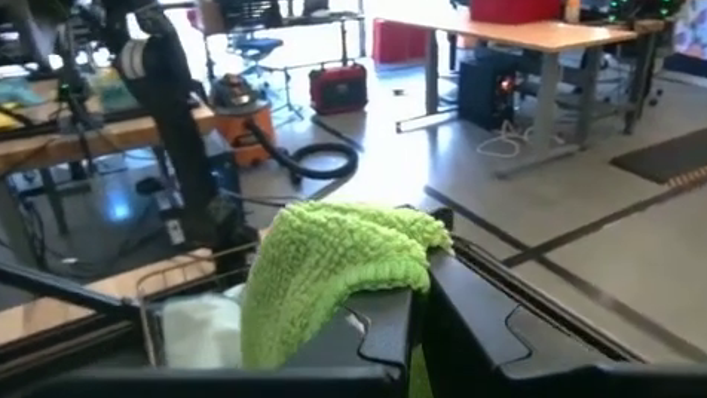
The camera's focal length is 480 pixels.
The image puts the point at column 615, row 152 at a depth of 11.1 feet.
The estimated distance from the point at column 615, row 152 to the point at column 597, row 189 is 2.2 feet.
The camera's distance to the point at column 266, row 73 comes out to 14.8 feet.
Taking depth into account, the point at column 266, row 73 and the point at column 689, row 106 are 12.7 feet apart.
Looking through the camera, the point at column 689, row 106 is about 13.6 feet away.
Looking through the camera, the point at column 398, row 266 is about 0.3 feet away.
